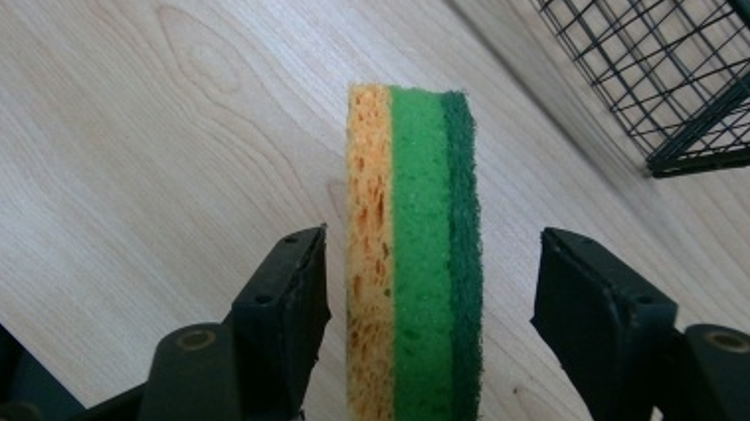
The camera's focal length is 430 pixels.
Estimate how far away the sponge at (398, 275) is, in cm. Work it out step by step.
Actual size ≈ 2.5 cm
Edges: (347, 275), (481, 275)
Size in the image = 481 - 347 = 134 px
Distance from the camera = focal length · actual size / size in the image = 430 · 2.5 / 134 = 8.0 cm
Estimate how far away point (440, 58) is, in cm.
18.0
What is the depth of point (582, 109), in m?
0.18
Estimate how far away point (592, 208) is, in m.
0.18
